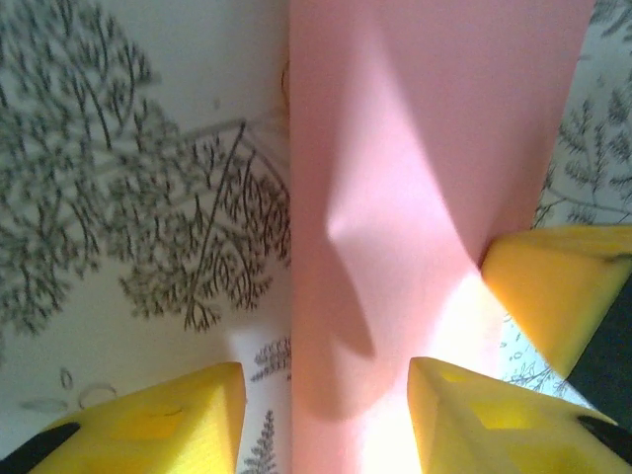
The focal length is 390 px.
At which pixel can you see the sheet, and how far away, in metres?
[425, 178], 0.105 metres

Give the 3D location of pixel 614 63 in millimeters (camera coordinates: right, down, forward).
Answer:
(99, -58, 128)

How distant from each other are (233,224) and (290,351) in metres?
0.040

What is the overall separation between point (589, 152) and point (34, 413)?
0.588 feet

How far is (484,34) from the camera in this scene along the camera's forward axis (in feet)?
0.329

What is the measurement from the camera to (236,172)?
83 mm

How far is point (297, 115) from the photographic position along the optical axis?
8.5 cm

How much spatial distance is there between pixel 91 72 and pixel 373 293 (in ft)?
0.269

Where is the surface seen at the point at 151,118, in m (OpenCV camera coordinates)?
(-0.032, -0.022, 0.072)

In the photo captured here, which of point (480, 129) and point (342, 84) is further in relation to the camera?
point (480, 129)

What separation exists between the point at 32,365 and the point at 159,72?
6.3cm

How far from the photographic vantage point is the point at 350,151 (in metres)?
0.092

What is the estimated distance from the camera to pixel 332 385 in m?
0.112

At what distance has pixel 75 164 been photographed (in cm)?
6.9

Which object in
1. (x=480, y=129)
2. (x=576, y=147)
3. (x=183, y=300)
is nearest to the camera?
(x=183, y=300)

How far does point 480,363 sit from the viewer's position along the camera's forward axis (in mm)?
145

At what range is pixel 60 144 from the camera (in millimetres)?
67

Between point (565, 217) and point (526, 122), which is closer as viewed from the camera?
point (526, 122)
